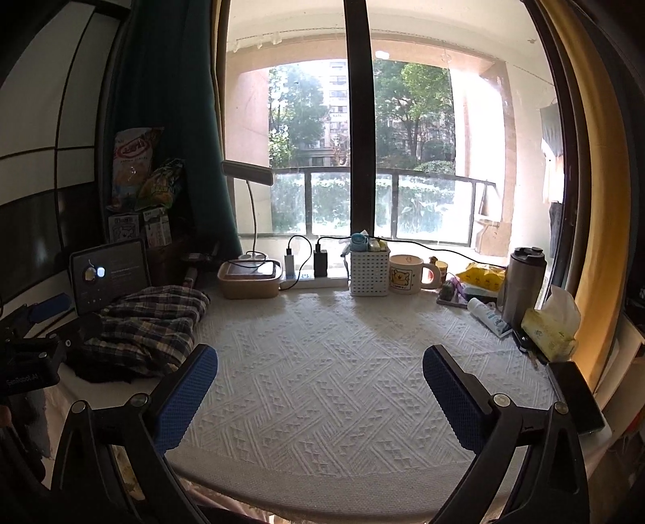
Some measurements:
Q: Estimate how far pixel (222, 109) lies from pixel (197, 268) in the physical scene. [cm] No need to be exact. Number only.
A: 44
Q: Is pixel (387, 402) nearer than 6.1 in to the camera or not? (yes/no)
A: no
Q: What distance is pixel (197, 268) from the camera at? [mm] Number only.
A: 598
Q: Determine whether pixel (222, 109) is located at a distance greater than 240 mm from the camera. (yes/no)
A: yes
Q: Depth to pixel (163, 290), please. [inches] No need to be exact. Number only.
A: 18
